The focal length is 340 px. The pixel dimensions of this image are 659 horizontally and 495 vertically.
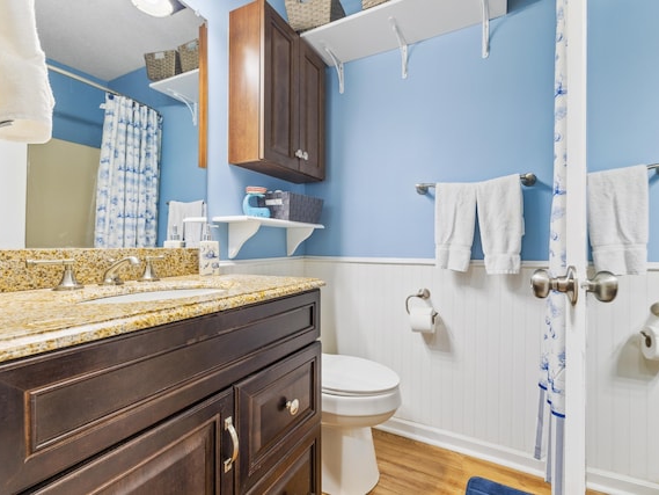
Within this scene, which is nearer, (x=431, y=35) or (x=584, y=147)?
(x=584, y=147)

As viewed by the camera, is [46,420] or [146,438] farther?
[146,438]

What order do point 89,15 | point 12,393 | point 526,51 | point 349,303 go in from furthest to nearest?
point 349,303 → point 526,51 → point 89,15 → point 12,393

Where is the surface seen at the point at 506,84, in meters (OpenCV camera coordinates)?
(0.85, -0.78, 1.59)

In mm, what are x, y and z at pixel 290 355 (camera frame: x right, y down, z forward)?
(-116, 322, 1021)

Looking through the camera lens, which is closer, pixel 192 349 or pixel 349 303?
pixel 192 349

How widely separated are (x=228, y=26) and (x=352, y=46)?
659 millimetres

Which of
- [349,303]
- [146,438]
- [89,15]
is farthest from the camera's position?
[349,303]

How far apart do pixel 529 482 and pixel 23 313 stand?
73.8 inches

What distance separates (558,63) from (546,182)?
556mm

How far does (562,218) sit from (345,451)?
1223mm

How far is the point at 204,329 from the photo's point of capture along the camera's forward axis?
74cm

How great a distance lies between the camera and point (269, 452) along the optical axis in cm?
92

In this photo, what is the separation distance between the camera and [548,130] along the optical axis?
149 cm

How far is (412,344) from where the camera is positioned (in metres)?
1.80

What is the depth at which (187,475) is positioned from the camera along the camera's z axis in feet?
2.28

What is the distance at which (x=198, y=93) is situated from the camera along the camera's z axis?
4.86ft

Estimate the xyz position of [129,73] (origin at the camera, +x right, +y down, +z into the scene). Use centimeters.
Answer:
(-71, -61, 123)

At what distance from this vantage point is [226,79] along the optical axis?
1597mm

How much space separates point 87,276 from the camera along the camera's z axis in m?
1.07

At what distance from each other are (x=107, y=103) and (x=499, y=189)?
1.58 meters

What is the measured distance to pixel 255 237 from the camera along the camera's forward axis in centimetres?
181

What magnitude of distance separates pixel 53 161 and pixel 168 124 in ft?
1.51
